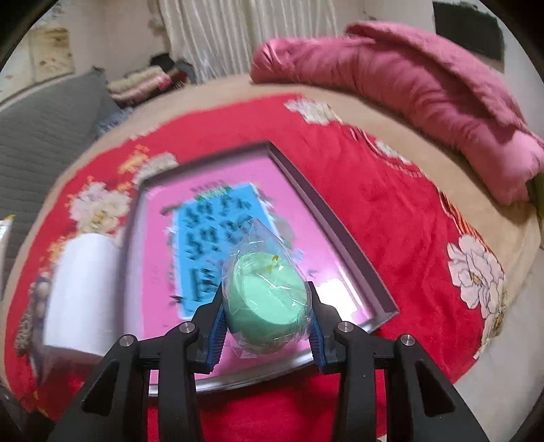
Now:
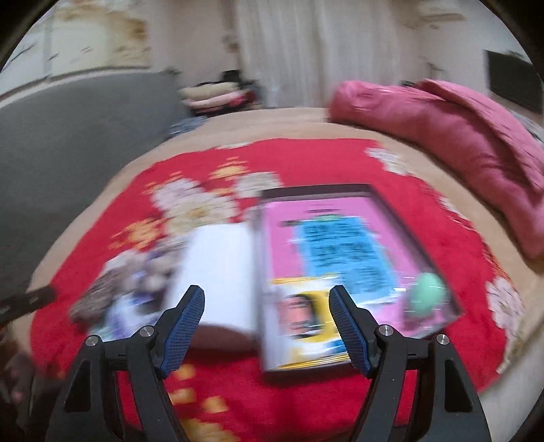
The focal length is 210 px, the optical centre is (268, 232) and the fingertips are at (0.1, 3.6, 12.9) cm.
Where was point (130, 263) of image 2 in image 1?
[34, 291]
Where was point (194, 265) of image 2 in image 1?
[57, 287]
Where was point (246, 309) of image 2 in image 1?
[90, 329]
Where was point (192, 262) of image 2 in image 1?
[56, 285]
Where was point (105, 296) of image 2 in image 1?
[30, 327]
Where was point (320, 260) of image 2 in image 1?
[192, 251]
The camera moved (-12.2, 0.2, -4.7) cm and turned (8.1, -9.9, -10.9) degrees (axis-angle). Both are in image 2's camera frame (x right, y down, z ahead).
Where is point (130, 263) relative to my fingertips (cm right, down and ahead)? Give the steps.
Same point in image 1: (34, 291)
Lens distortion: too large to triangulate
Estimated depth ~ 22.5 cm
Right of the camera ~ -17.8 cm
Down from the camera ~ 4.0 cm
From the fingertips = (right, down, depth) - fingertips = (-17.8, 4.0, 22.5) - (0.1, 3.6, 12.9) = (-17.9, 0.4, 9.6) cm
Between the fingers? no
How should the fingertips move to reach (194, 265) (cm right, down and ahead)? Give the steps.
Same point in image 1: (57, 287)
Lens distortion: too large to triangulate
Estimated depth ~ 19.9 cm
Right of the camera ~ -7.4 cm
Down from the camera ~ 3.3 cm
From the fingertips = (right, down, depth) - fingertips = (-7.4, 3.3, 19.9) - (0.1, 3.6, 12.9) = (-7.5, -0.3, 7.0) cm
Between the fingers? no
